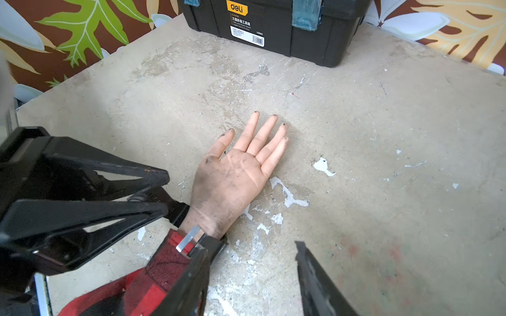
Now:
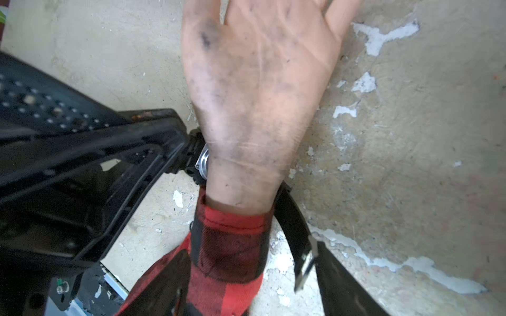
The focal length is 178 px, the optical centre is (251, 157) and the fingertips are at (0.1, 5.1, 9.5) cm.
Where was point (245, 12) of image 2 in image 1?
[228, 157]
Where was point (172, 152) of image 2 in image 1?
[153, 217]
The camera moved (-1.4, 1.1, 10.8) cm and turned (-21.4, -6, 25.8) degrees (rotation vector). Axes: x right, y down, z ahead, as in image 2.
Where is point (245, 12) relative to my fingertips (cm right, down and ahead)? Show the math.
Match in image 1: (228, 157)
Lens distortion: small, but non-square pixels can throw off triangulation
Depth ≈ 9.2 cm
Right of the camera ≈ -0.3 cm
Down from the camera ≈ -7.0 cm
Offset = (right, down, depth) - fingertips = (-0.3, -7.0, 9.2) - (0.1, 5.1, 9.5) = (-0.4, -12.1, -0.3) cm
Between the fingers? no
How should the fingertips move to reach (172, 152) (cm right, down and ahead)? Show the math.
Match in image 1: (153, 217)
Lens distortion: small, but non-square pixels can throw off triangulation
Depth ≈ 8.9 cm
Right of the camera = (x - centre x) * depth / focal length = (172 - 251) * 8.9 / 178 = -4.0 cm
Down from the camera = (y - centre y) * depth / focal length = (152 - 157) * 8.9 / 178 = -0.2 cm
Offset = (right, down, depth) - fingertips = (-4.0, -0.2, 8.9) - (0.1, 5.1, 9.5) = (-4.1, -5.3, -0.6) cm
Between the fingers? no
